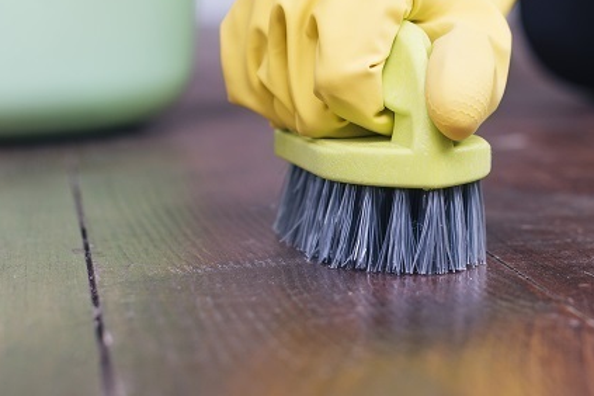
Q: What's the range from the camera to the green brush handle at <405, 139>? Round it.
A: About 78 cm from the camera.
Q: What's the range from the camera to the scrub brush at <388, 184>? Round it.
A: About 78 cm from the camera.
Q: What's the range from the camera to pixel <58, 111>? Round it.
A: About 112 cm from the camera.
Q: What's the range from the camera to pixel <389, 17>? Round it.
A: About 79 cm from the camera.
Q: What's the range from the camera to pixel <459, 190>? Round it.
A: About 80 cm from the camera.
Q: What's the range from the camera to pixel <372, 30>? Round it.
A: About 78 cm from the camera.
